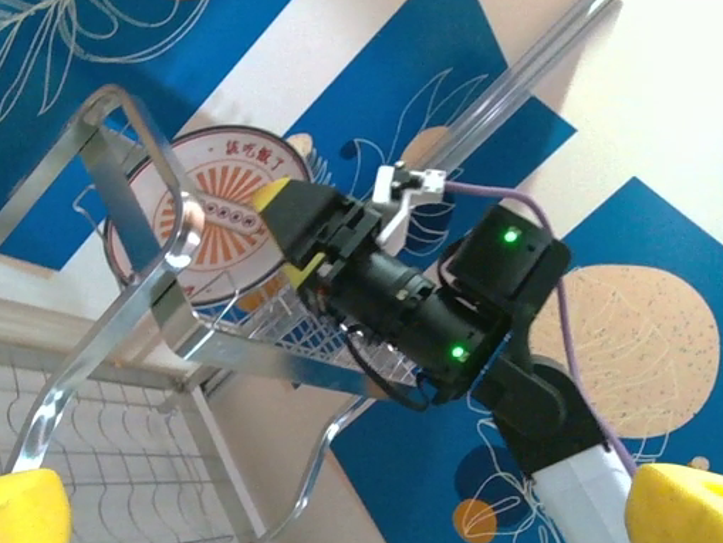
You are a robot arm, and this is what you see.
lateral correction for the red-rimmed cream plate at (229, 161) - Left 99 mm
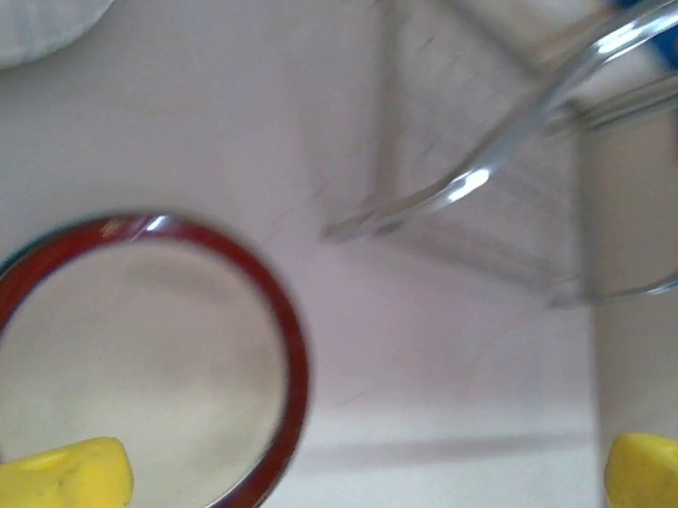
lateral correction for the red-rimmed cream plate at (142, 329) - Left 140 mm
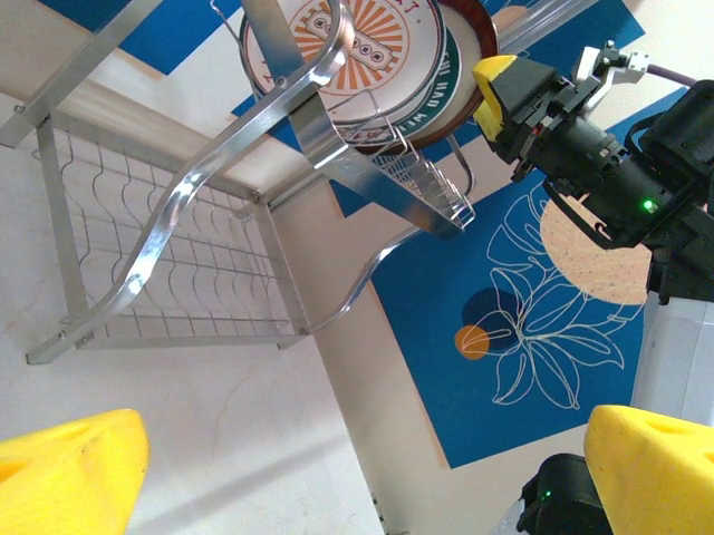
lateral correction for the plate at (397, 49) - Right 31 mm
